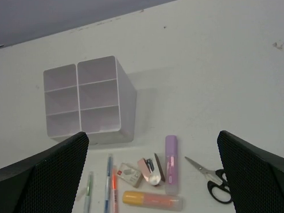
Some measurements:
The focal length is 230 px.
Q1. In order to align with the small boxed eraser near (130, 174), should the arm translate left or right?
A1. left

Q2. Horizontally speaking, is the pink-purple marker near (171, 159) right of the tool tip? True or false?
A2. true

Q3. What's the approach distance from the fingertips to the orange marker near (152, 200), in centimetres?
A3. 5.2 centimetres

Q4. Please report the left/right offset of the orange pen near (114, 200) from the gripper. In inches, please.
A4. left: 3.1 inches

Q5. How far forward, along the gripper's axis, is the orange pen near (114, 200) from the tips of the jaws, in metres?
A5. 0.062 metres

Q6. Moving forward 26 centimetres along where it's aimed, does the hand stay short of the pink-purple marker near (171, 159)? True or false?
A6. false

